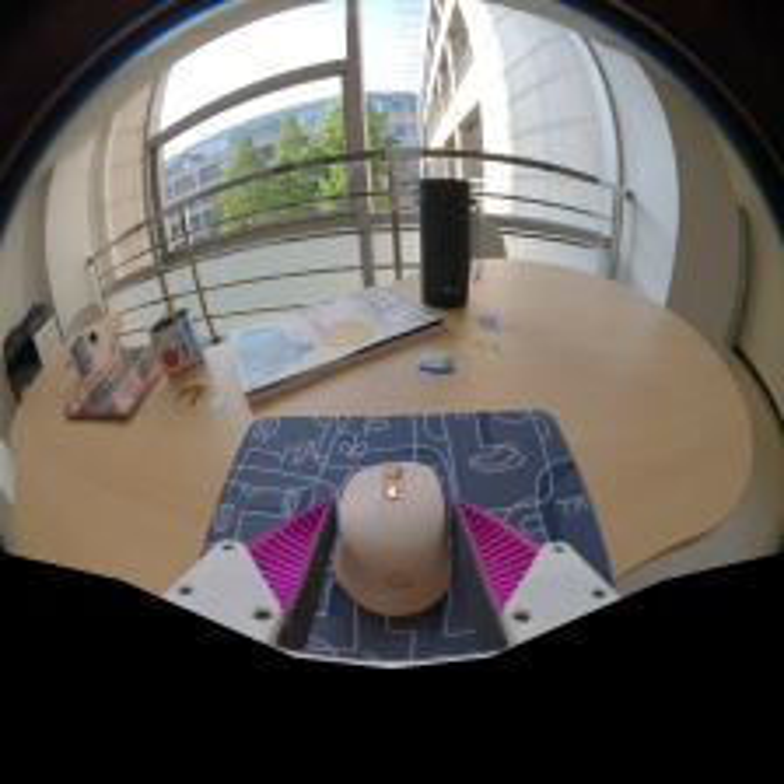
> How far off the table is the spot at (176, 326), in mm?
84
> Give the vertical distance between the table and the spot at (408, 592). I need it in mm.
33
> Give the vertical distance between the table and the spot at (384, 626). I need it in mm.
0
